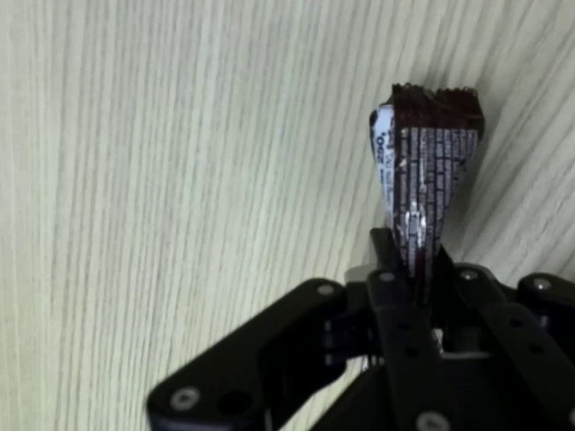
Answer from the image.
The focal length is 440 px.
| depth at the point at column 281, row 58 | 16.4 cm |
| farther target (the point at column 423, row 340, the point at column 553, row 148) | the point at column 553, row 148 |
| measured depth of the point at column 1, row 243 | 22.8 cm |
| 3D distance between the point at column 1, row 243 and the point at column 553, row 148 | 25.2 cm |
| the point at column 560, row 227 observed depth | 15.9 cm |
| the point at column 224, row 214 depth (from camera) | 19.3 cm |
